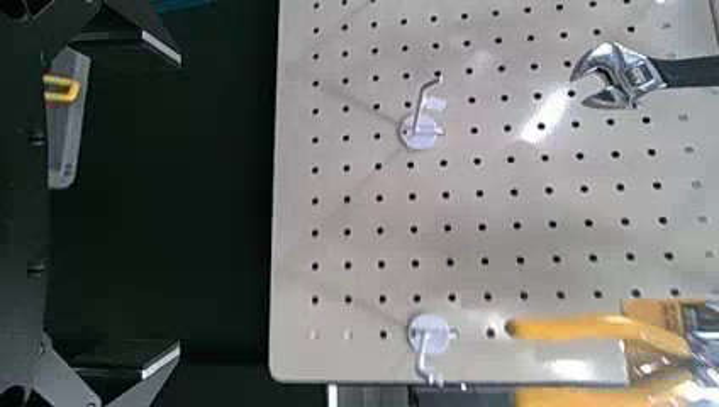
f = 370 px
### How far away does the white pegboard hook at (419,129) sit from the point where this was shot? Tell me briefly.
It's 32.7cm away.

